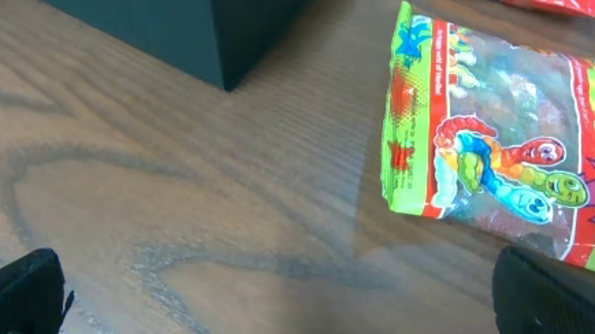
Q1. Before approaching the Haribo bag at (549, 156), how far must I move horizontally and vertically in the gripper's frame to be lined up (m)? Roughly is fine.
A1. Right 0.13 m and down 0.03 m

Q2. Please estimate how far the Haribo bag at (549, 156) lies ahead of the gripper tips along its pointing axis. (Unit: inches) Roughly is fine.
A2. About 4 in

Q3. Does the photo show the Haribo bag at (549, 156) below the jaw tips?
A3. No

